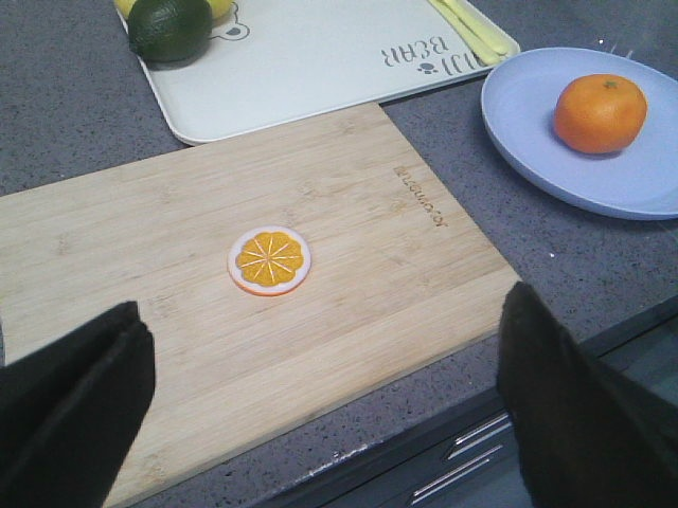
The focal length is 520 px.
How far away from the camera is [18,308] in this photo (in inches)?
12.89

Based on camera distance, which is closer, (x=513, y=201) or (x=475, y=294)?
(x=475, y=294)

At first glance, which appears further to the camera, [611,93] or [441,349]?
[611,93]

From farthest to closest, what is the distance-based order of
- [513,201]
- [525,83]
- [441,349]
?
[525,83], [513,201], [441,349]

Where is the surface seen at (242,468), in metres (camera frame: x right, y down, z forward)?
(-0.054, 0.131, 0.287)

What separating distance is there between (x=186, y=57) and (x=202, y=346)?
31.0cm

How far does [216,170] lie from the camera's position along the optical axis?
41.5cm

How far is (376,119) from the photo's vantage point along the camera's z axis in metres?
0.461

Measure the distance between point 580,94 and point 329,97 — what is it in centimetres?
22.0

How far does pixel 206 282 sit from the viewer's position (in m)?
0.351

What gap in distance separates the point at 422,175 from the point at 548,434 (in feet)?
1.136

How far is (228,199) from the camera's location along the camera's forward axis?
39.8 centimetres

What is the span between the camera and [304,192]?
409mm

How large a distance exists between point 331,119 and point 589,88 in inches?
8.65

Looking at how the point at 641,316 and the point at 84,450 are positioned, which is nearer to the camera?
the point at 84,450

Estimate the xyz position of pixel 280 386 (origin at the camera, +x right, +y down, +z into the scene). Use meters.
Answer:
(-0.036, 0.093, 0.311)

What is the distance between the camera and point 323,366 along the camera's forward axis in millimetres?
321

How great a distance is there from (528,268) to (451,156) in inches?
4.98

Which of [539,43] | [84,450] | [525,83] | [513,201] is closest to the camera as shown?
[84,450]

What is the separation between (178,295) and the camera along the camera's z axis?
34.2cm

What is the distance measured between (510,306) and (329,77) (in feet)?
1.476

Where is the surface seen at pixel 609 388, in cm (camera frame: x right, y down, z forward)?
(3.8, 2.3, 7.4)

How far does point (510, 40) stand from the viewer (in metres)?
0.568
